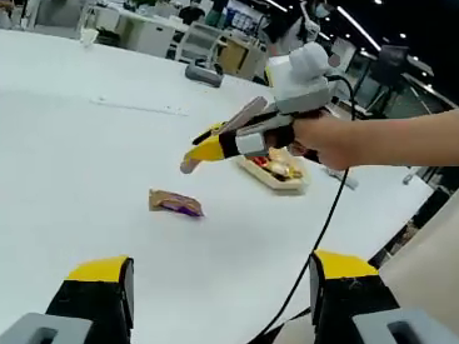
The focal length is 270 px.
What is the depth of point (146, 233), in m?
0.335
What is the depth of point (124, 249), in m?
0.296
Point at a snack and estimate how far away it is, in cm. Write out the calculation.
Location: (160, 200)
Endpoints: (149, 199), (200, 207)
Span in pixels = sqrt((200 - 149)**2 + (207 - 199)**2) = 52 px
True span ~ 8.2 cm
Distance = focal length * true span / span in pixels = 270 * 8.2 / 52 = 42.6 cm
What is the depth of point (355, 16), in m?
4.823
